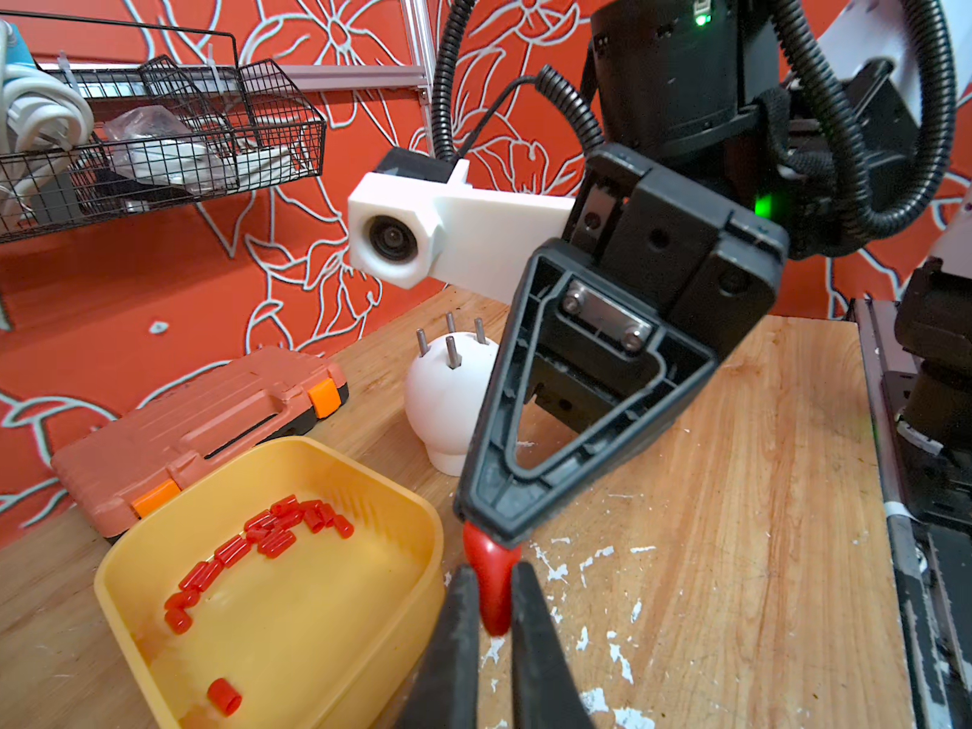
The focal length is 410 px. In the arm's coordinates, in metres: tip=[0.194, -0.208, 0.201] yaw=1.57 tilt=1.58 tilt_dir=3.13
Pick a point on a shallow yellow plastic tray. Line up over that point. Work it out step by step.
Shallow yellow plastic tray: pixel (312, 626)
Going straight down, the gripper lands at: (492, 583)
Gap right in the picture ≈ -0.164 m
Gap up in the picture ≈ 0.123 m, ignoring height (the point only appears below the landing spot because of the viewpoint)
Picture right, in the arm's axes = (cos(yaw), sin(yaw)) = (cos(1.57), sin(1.57)) = (0.001, 1.000)
Picture up, in the arm's axes = (-sin(yaw), cos(yaw)) = (-1.000, 0.001)
Move = gap right × picture right + gap up × picture up = -0.164 × (0.001, 1.000) + 0.123 × (-1.000, 0.001) = (-0.123, -0.164) m
Target = tip + move = (0.194, -0.208) + (-0.123, -0.164) = (0.071, -0.372) m
Distance to move = √((-0.123)² + (-0.164)²) = 0.205 m
Lined up already (within 0.02 m)? 0.205 ≥ 0.02, so no
